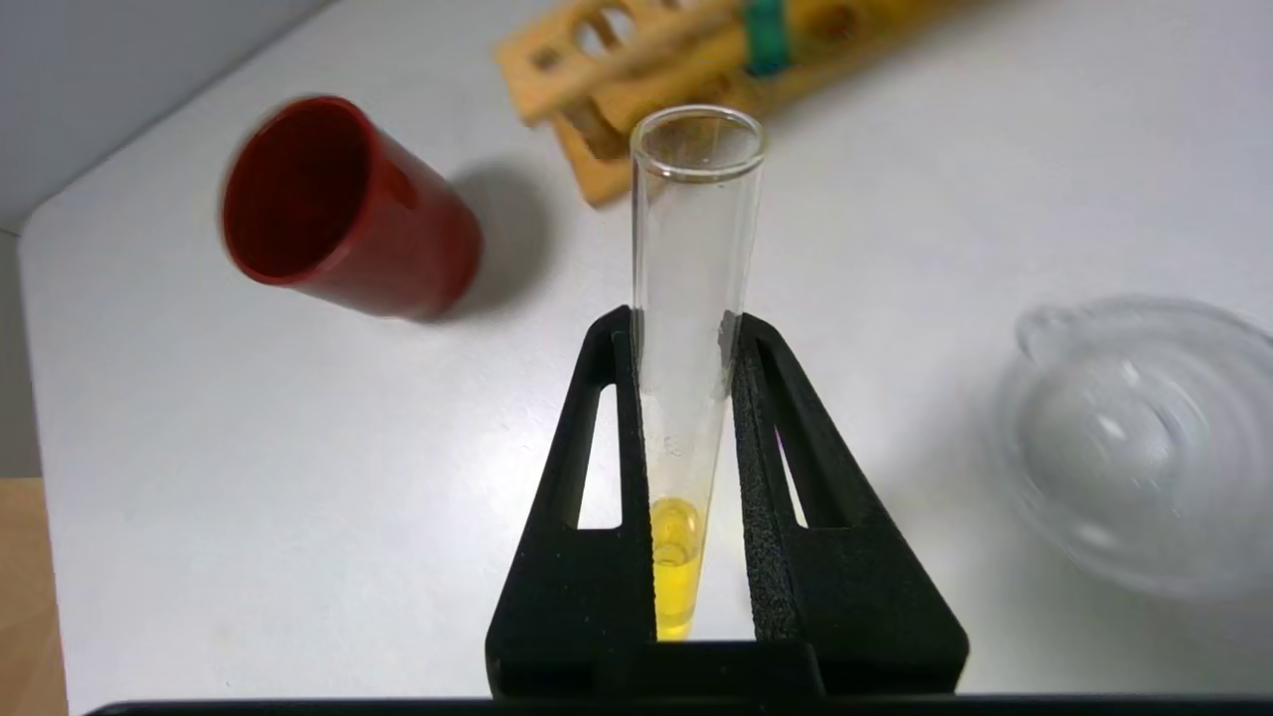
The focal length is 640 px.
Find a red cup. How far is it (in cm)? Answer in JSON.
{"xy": [315, 240], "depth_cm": 30.8}
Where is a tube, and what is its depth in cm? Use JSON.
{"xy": [678, 421], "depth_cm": 12.7}
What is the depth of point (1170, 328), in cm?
23.7
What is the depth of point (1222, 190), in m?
0.241
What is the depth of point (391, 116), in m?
0.371
